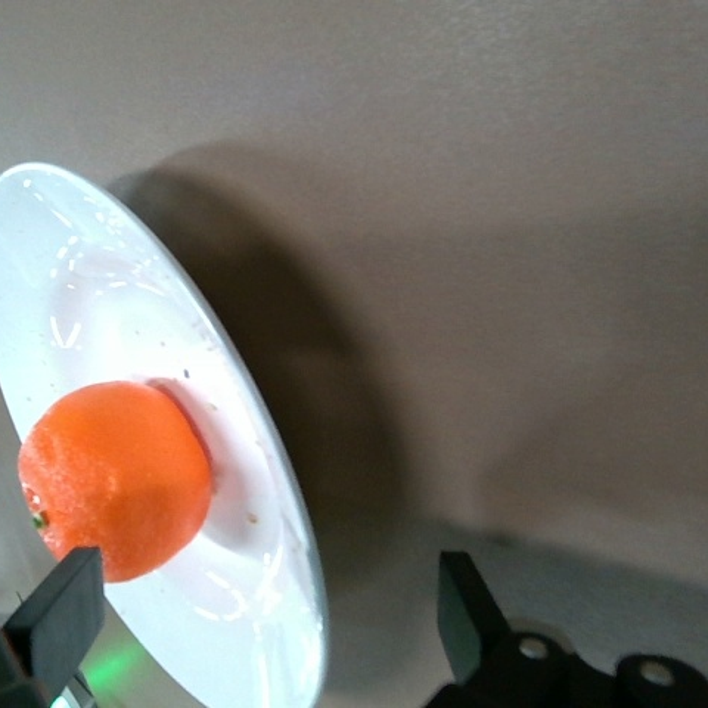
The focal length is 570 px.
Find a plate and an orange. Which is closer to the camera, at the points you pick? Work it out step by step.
Plate: pixel (89, 303), depth: about 23.3 cm
Orange: pixel (114, 471), depth: about 18.8 cm
Comparison: 18.8 < 23.3
Closer: orange
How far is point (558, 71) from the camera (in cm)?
9.5
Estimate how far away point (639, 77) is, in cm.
8.8
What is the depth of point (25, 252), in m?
0.226
